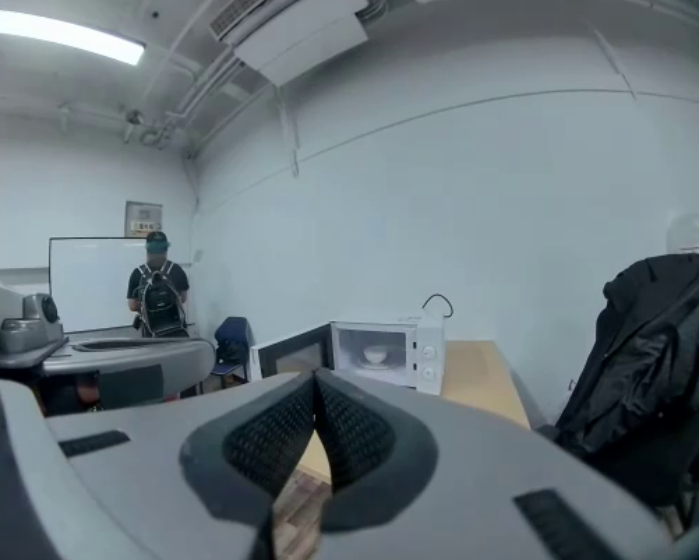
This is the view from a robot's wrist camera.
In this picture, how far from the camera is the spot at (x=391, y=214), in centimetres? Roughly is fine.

121 cm

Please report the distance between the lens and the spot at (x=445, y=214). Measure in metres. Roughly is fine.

1.08 m

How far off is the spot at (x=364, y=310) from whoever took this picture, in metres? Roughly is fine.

1.32 m

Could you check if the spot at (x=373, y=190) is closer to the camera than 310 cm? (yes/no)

Yes

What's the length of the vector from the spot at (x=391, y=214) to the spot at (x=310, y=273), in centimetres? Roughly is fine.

68 cm

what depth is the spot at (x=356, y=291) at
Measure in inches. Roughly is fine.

53 in

